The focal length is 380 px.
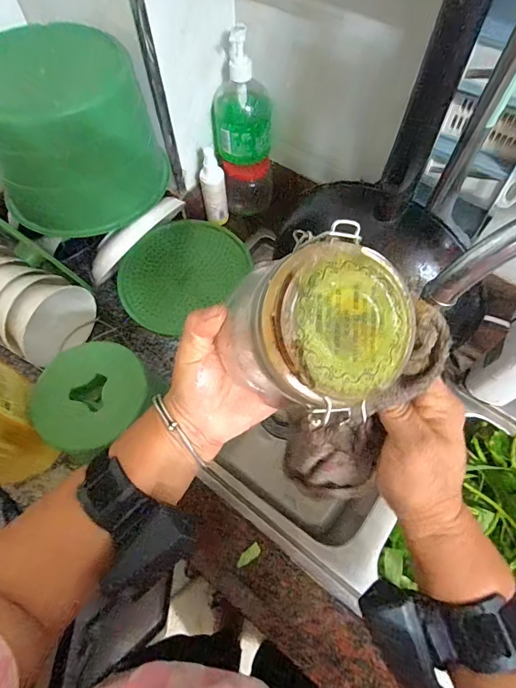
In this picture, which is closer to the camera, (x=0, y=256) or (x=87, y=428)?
(x=87, y=428)

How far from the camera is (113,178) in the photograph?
43.6 cm

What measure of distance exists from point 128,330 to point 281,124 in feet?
1.337

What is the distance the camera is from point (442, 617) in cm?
24.1

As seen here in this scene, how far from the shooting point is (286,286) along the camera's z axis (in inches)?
7.91

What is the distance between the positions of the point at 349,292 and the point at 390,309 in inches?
1.06

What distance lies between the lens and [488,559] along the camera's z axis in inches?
9.69

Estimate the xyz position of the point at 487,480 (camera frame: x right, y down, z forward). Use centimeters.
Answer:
(36.4, 21.6, 60.3)

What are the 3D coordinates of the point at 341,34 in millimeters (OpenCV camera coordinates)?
(102, -375, 462)

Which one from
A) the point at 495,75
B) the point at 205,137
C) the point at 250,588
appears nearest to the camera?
the point at 495,75

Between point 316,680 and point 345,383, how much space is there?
0.400m

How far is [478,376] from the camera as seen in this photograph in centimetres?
51.5

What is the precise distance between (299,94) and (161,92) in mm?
214

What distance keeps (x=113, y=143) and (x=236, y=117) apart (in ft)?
0.701

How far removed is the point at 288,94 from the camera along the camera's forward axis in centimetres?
58.7

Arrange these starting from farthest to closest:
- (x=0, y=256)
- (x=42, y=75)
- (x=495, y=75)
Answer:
1. (x=0, y=256)
2. (x=42, y=75)
3. (x=495, y=75)

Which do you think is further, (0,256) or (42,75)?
(0,256)

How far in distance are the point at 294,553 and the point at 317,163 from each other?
0.558 meters

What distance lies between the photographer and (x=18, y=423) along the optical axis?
1.298ft

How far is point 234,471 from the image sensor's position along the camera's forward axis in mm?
685

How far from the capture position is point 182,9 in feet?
1.438

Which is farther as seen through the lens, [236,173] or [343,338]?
[236,173]

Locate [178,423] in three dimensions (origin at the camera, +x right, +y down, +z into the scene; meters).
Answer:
(-0.061, 0.061, 0.288)
